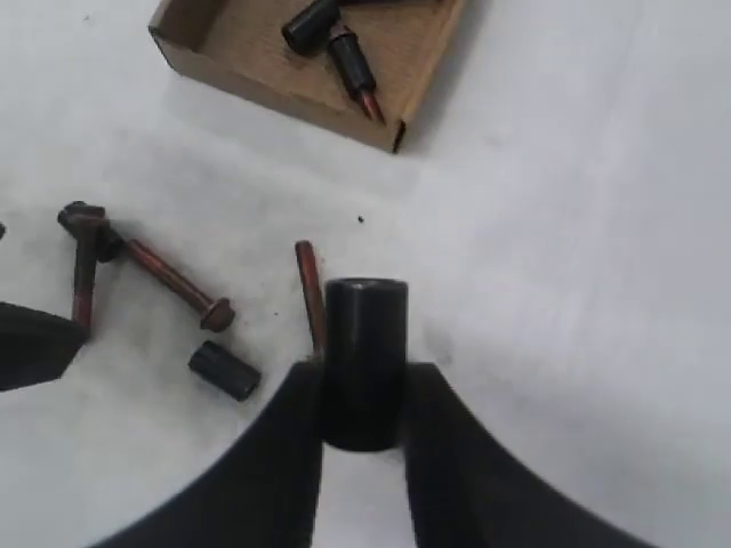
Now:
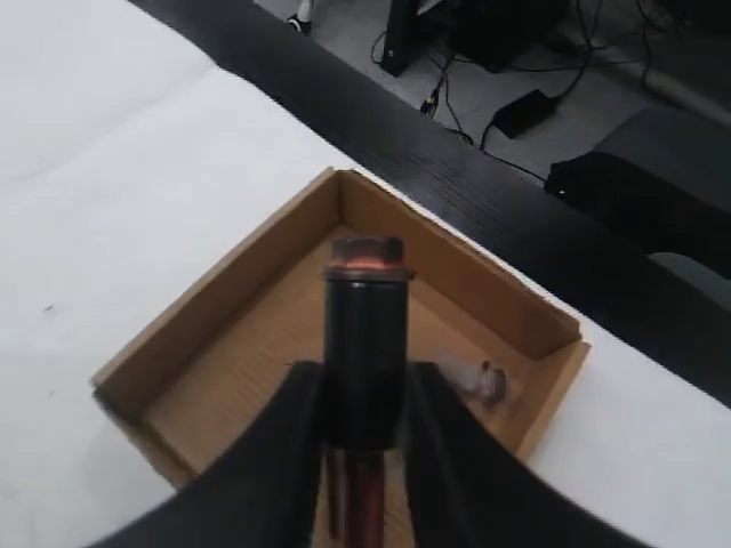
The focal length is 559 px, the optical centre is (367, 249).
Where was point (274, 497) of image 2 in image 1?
on the gripper
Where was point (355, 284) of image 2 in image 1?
moved
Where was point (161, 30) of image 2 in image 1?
out of view
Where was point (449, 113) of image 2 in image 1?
out of view
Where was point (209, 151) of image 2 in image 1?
out of view
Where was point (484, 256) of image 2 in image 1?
out of view
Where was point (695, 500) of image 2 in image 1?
[609, 47]
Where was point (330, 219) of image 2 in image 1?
out of view
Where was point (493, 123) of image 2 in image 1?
out of view
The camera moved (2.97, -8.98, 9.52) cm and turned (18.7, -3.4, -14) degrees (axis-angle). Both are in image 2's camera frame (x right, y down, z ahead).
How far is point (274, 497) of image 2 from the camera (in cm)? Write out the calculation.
Same point in image 1: it moves with the camera, so can't triangulate
Depth by eye ≈ 7.0 cm
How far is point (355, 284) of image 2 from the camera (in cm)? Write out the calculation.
Same point in image 1: it moved, so can't triangulate
Depth by eye ≈ 11.7 cm
